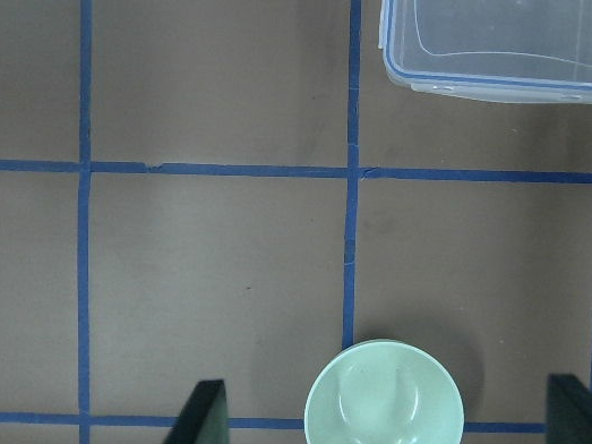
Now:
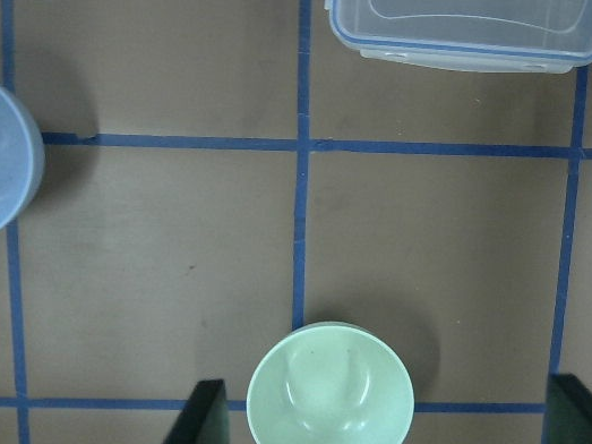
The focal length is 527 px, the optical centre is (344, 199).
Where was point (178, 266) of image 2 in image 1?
[235, 287]
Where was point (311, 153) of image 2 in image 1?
[360, 180]
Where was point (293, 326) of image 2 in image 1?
[344, 345]
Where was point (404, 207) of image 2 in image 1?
[448, 231]
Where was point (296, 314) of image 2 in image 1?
[346, 333]
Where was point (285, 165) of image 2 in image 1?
[336, 192]
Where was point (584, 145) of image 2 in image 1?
out of view
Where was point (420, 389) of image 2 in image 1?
[466, 407]
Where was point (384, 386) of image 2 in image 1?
[432, 403]
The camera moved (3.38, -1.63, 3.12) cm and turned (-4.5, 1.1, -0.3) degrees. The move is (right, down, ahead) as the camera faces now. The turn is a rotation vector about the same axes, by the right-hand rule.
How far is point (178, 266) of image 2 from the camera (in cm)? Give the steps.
Same point in image 1: (235, 287)
Lens distortion: small
Without the rotation = (235, 287) rotated by (4.5, -1.1, 0.3) degrees = (225, 245)
Parallax in x = 225 − 178 = 47 px
Pixels from centre = 225 − 344 = -119 px
Depth = (focal length × move right − pixels from centre × move ahead) ÷ parallax = (527 × 3.38 − (-119) × 3.12) ÷ 47 = (1781.26 − (-371.28)) ÷ 47 = 2152.54 ÷ 47 = 45.8 cm
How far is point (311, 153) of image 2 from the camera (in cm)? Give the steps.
Same point in image 1: (360, 180)
Lens distortion: small
Without the rotation = (360, 180) rotated by (4.5, -1.1, 0.3) degrees = (350, 138)
Parallax in x = 350 − 311 = 39 px
Pixels from centre = 350 − 344 = 6 px
Depth = (focal length × move right − pixels from centre × move ahead) ÷ parallax = (527 × 3.38 − 6 × 3.12) ÷ 39 = (1781.26 − 18.72) ÷ 39 = 1762.54 ÷ 39 = 45.2 cm
